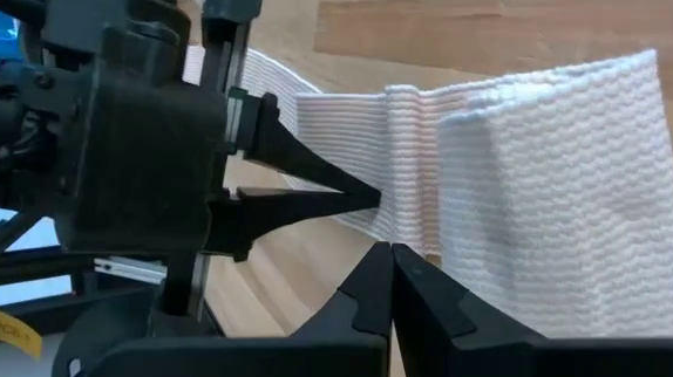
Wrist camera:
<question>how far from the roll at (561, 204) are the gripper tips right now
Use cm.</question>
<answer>Approx. 5.1 centimetres.</answer>
